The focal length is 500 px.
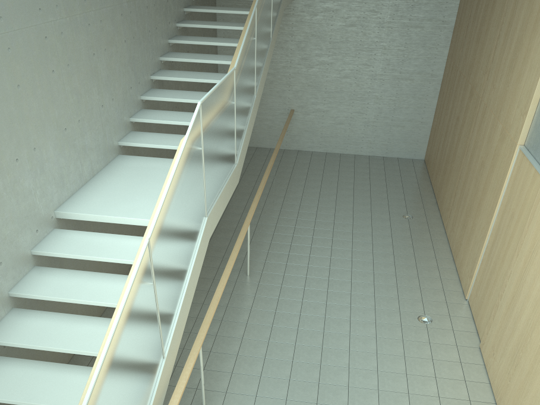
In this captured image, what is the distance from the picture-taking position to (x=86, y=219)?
5220mm

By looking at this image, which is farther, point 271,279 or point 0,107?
point 271,279

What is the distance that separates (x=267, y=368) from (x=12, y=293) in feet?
8.76

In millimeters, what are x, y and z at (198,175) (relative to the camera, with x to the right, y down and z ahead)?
(-627, -219, 4720)

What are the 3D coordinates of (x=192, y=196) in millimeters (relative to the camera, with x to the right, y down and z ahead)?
(-662, -39, 4546)

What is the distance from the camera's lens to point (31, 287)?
14.7 feet

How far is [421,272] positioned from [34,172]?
5284 millimetres

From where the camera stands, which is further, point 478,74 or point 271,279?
point 478,74

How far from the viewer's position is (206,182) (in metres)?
5.02

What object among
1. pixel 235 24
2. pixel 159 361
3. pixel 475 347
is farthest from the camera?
pixel 235 24

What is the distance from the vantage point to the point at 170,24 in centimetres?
886

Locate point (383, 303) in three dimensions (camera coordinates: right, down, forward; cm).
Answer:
(153, 131, 673)

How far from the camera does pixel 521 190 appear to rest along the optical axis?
575 centimetres

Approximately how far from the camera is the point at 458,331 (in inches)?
244

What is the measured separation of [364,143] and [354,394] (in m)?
8.06

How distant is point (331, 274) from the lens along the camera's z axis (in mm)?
7418

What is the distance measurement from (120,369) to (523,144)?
16.8 feet

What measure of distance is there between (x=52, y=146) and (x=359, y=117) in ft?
26.6

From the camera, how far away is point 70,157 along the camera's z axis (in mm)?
5607

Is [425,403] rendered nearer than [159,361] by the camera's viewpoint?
No

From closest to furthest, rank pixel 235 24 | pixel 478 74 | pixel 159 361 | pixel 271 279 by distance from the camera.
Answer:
pixel 159 361
pixel 271 279
pixel 478 74
pixel 235 24

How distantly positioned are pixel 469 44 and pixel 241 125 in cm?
494

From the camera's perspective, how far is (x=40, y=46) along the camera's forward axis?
16.8 ft
